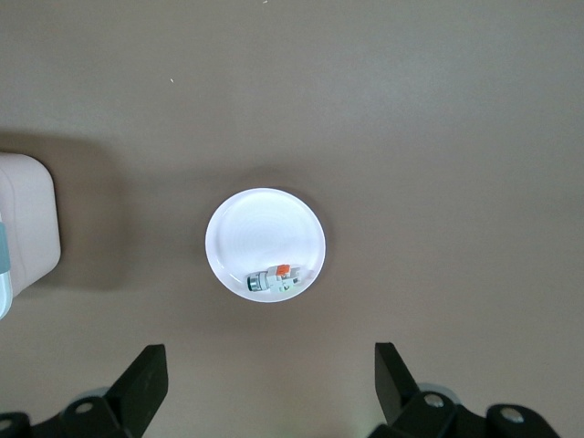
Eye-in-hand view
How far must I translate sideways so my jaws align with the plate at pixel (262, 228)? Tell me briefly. Something like 3.5 cm to the left.
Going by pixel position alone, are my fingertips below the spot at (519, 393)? No.
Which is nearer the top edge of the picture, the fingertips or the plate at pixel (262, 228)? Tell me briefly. The plate at pixel (262, 228) is nearer the top of the picture than the fingertips.
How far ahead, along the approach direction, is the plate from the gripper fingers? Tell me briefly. About 38.4 cm, forward only.
